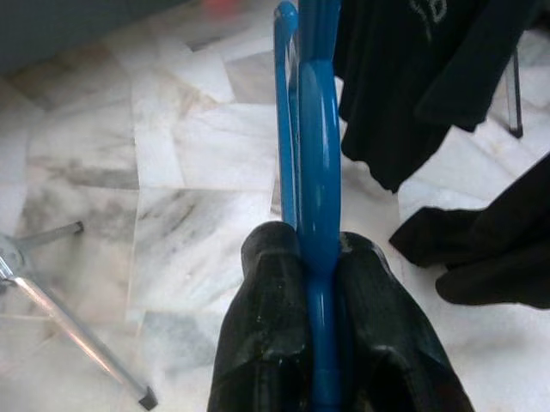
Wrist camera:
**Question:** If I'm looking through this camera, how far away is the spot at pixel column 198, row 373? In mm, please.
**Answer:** 672

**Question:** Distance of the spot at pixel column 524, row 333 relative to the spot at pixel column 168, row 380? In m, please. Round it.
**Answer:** 0.70

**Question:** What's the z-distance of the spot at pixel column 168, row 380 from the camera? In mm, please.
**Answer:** 669

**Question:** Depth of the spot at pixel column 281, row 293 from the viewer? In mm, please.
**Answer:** 66

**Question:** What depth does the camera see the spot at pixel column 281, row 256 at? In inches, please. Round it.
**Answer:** 3

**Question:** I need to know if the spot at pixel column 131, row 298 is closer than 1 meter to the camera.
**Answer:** Yep

